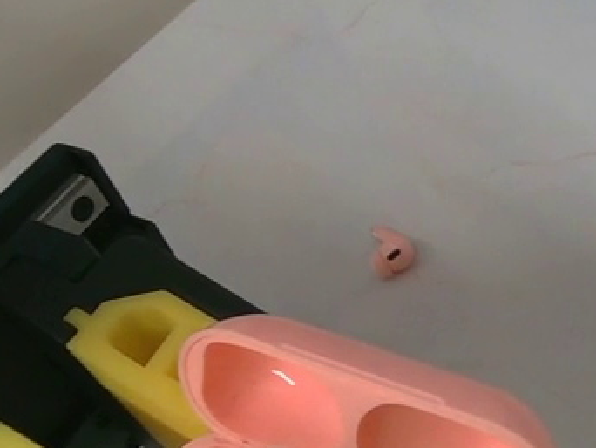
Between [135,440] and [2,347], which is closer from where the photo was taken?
[2,347]

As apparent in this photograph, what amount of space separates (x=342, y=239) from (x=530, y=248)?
9.8cm

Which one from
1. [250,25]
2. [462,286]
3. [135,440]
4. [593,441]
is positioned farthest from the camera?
[250,25]

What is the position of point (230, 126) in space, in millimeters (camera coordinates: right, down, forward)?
(-43, -63, 461)

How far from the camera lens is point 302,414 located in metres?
0.102

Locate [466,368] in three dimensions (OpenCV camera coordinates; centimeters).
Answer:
(6.9, 5.9, 27.2)

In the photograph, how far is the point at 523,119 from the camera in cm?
34.1

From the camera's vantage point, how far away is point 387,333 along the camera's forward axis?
0.988 feet

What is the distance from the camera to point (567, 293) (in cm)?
27.0

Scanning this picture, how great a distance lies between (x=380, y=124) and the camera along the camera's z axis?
39.0 cm

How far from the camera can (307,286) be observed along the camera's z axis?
13.46 inches

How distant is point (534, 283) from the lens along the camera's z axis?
28.1cm

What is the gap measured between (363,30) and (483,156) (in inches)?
6.12

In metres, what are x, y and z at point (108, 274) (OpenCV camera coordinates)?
(-0.036, 0.010, 0.135)

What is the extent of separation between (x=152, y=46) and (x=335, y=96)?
0.224m

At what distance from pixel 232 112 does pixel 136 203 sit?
0.286 feet

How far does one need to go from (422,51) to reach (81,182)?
295 mm

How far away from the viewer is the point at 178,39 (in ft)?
1.879

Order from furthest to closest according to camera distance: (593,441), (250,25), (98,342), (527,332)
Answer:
(250,25)
(527,332)
(593,441)
(98,342)

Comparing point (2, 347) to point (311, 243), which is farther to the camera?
point (311, 243)

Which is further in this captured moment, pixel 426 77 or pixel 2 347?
pixel 426 77

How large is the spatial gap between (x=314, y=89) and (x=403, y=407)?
366 millimetres

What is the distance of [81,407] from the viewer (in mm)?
160
